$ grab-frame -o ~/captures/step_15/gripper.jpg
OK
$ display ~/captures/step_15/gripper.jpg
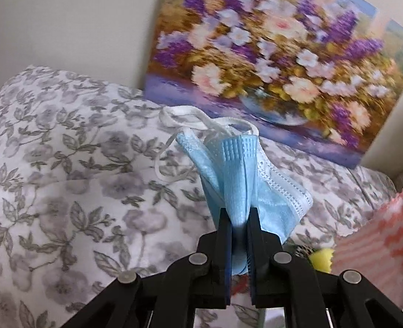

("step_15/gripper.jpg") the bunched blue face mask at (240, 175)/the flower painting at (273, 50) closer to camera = The bunched blue face mask.
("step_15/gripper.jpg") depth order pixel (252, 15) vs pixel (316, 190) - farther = Pixel (316, 190).
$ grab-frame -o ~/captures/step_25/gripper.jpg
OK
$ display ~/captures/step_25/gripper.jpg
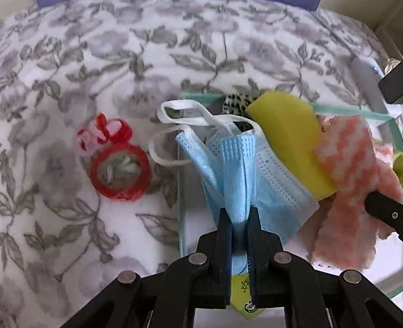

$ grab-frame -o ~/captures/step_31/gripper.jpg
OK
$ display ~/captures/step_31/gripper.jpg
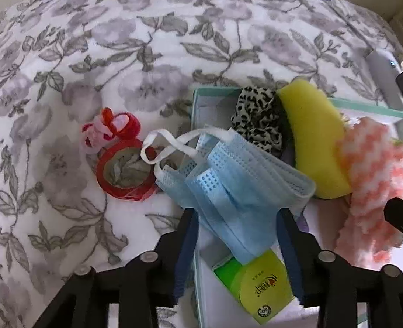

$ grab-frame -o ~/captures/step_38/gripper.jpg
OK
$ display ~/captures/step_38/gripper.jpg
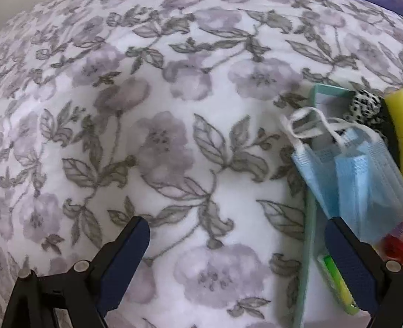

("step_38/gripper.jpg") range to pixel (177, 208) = 7.6 in.
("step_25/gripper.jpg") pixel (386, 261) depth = 7.5 in.
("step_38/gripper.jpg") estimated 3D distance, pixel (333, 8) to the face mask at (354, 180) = 12.2 in.
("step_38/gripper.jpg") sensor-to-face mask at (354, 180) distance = 4.6 in.
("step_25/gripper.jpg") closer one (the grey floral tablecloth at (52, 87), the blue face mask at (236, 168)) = The blue face mask.
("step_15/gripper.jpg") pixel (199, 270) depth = 2.9 in.
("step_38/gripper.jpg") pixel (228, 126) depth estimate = 8.3 in.
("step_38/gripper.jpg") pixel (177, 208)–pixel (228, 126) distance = 3.5 in.
